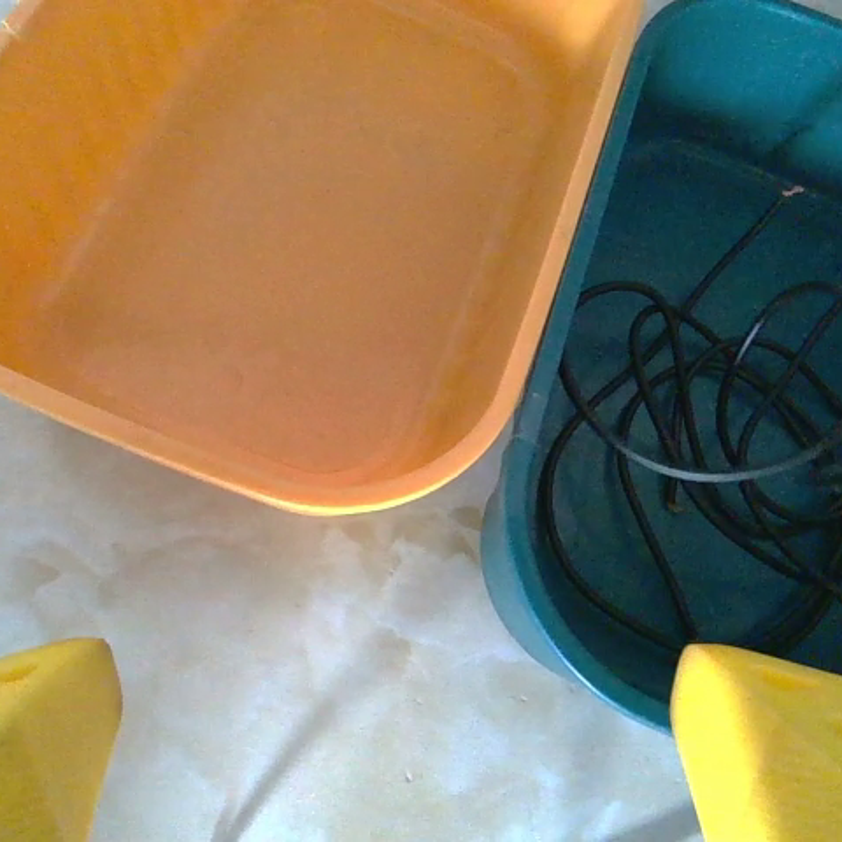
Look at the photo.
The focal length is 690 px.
> If the camera pans right, does the orange bin located at (251, 237) leave the frame earlier or later than whatever is at the centre right now?
earlier
> To slide the teal bin located at (749, 97) toward the centre of the photo, which side of it should I push, right or left?
right
> A puck slides from the orange bin located at (251, 237) horizontally toward the left border of the image. Will it go over the image's central vertical line?
no
